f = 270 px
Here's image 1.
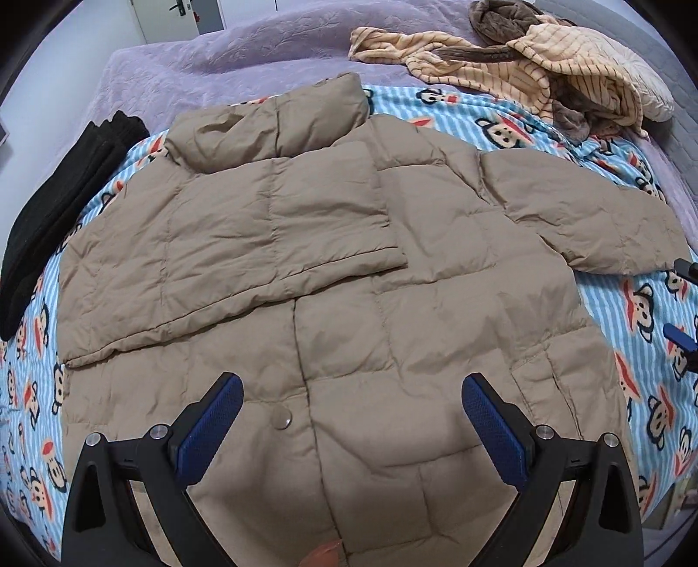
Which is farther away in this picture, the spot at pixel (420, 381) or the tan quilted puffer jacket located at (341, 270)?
The tan quilted puffer jacket located at (341, 270) lies farther out.

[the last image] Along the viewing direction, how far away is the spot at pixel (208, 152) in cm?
Around 21.3 cm.

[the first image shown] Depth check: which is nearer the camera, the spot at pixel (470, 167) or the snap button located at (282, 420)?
The snap button located at (282, 420) is nearer.

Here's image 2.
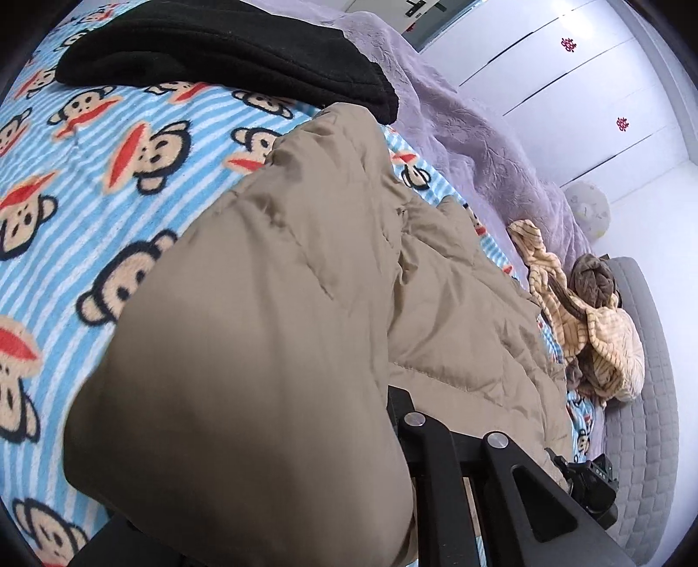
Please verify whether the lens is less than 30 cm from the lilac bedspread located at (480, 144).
no

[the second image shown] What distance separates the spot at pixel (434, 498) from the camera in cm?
Roughly 4.5 cm.

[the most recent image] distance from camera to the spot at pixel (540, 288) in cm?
About 57.5 cm from the camera.

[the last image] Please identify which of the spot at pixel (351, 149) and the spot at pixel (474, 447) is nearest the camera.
Closer: the spot at pixel (474, 447)

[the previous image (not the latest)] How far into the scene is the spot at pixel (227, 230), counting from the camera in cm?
Its depth is about 18.2 cm.

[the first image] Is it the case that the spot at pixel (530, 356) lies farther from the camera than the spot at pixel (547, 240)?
no

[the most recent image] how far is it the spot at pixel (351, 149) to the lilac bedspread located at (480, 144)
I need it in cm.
Around 50.8 cm.

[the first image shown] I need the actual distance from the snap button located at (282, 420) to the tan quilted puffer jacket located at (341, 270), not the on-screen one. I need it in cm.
That's roughly 10.5 cm.

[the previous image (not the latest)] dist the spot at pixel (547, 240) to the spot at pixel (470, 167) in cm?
About 10.5 cm.

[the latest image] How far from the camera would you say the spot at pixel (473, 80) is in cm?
It's 128.3 cm away.

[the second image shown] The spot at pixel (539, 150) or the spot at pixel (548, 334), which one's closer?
The spot at pixel (548, 334) is closer.

